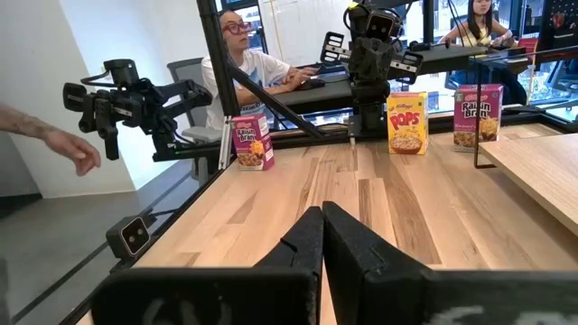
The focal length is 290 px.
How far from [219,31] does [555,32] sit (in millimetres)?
2196

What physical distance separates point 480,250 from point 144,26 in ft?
11.460

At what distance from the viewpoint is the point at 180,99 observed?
3.025 feet

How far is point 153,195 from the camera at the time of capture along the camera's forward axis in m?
2.968

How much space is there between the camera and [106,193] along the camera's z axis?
313.6cm

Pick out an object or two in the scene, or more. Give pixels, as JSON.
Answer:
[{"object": "table", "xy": [307, 203]}]

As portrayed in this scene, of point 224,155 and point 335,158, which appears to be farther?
point 224,155

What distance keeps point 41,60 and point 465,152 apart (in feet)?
11.139

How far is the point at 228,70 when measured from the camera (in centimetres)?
73.9

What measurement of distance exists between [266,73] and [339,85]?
50.9 cm

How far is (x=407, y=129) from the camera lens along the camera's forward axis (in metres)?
0.601

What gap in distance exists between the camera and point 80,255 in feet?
7.061

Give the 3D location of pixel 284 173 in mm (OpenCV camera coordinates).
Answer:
(-22, 23, 635)

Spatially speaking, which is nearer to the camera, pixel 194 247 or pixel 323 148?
pixel 194 247

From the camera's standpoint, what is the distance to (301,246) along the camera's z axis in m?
0.070

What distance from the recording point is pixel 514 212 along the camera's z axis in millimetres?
381

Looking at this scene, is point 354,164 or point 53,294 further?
point 53,294

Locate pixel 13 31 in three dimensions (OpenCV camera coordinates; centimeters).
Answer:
(-241.2, -113.0, 250.1)
